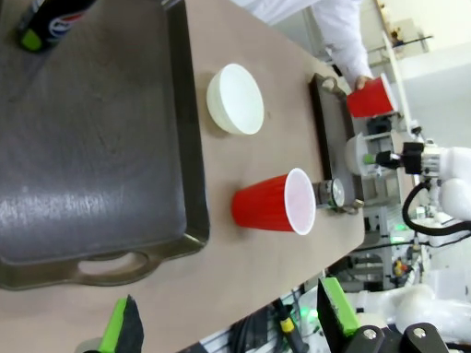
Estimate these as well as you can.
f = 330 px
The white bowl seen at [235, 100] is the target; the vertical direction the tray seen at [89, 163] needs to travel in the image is up.
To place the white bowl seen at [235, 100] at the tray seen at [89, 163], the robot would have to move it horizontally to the left in the image.
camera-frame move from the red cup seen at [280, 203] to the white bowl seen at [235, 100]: 5.9 cm to the left, 14.8 cm up and 3.9 cm forward
